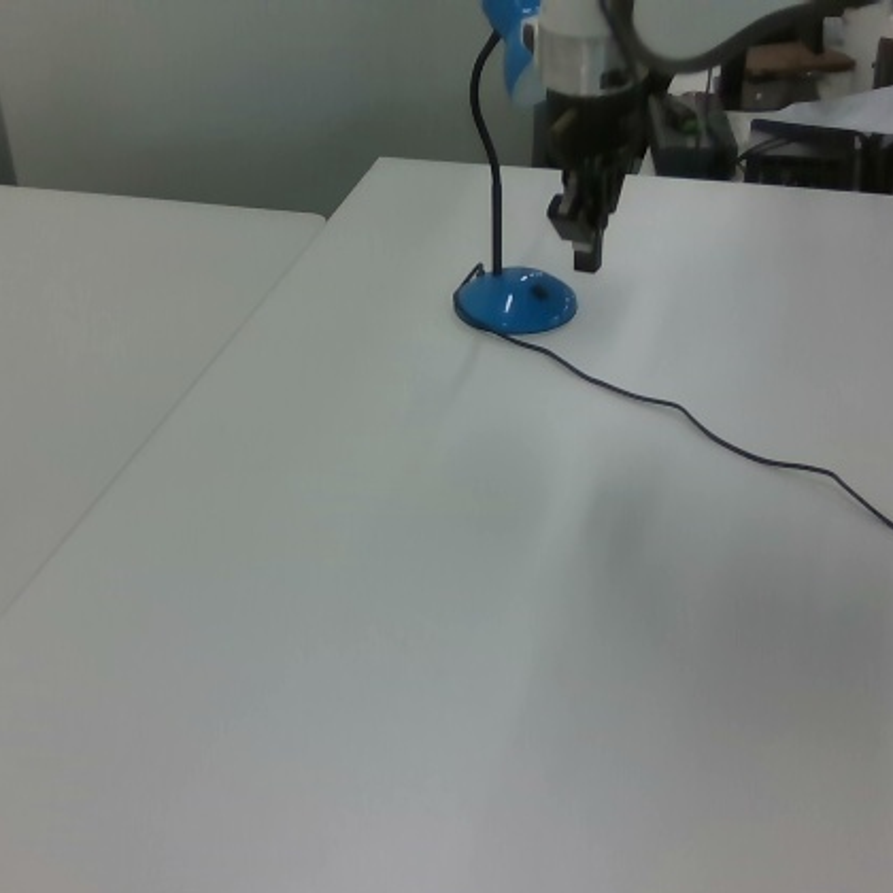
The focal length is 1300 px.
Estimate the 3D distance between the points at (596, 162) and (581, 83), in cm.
8.2
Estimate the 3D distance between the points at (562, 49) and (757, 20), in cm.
18.0
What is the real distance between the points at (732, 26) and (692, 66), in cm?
4.1
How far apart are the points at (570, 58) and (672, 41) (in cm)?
13.8
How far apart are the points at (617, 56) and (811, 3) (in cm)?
17.7
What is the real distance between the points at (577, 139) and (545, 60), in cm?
6.8
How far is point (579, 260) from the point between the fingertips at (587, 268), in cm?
2.1
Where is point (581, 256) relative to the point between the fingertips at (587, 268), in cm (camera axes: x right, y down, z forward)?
-1.0, -0.7, -2.1
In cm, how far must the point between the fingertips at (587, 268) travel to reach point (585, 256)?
2.6
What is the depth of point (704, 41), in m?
0.872
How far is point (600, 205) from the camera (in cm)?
110.3
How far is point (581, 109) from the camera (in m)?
1.050
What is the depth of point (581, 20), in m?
0.983
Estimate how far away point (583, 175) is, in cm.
106.9
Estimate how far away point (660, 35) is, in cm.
87.8
